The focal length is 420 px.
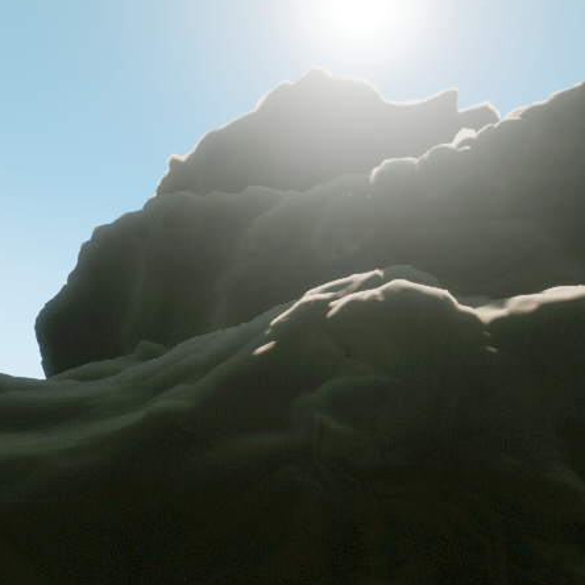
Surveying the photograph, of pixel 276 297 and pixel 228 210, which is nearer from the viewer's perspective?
pixel 276 297

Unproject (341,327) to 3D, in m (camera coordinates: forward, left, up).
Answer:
(11.01, -1.31, -0.96)

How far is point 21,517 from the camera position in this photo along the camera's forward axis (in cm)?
782

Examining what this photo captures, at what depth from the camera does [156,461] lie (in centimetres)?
866

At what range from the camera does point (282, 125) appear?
48216mm

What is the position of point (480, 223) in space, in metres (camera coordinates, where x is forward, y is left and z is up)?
(17.94, -7.94, 2.83)

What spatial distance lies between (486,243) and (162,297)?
62.8 ft

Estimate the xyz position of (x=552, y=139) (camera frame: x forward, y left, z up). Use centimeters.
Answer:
(1915, -1155, 668)

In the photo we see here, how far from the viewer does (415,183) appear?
20.0 metres

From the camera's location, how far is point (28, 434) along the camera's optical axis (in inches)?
446

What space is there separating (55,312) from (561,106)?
32.4 m

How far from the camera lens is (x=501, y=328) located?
8.79 meters

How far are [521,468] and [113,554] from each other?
7.74m

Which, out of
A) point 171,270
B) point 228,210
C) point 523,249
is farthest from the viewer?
point 228,210

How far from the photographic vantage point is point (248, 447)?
8922 mm

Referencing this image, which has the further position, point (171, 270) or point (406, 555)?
point (171, 270)

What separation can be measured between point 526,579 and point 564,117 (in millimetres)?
18843

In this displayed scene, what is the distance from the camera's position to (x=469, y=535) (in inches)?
322

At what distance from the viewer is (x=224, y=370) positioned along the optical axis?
35.2ft

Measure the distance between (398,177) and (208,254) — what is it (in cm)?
1336

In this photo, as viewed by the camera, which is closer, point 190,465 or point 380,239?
point 190,465

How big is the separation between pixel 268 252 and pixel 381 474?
1925 cm

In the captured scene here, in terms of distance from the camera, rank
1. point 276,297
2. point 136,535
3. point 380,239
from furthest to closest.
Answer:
point 276,297
point 380,239
point 136,535
